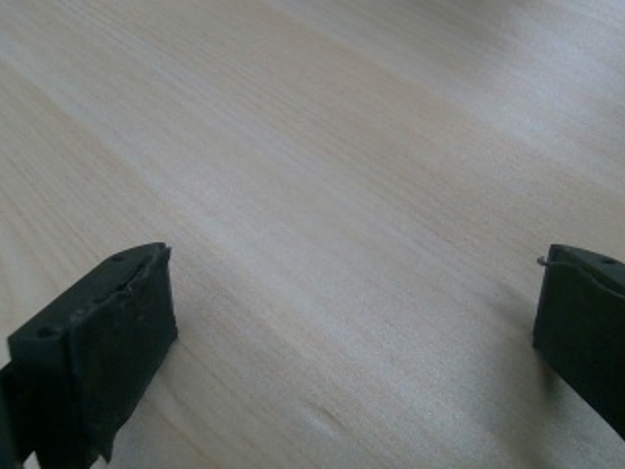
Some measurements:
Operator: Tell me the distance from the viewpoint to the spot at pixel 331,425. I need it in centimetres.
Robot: around 9.2 cm
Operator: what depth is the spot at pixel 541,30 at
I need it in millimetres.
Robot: around 153 mm
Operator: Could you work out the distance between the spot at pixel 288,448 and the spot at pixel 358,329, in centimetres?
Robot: around 3.0 cm
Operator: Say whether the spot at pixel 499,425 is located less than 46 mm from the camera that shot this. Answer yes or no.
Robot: no
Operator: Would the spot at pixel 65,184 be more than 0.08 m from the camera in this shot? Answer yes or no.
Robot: yes
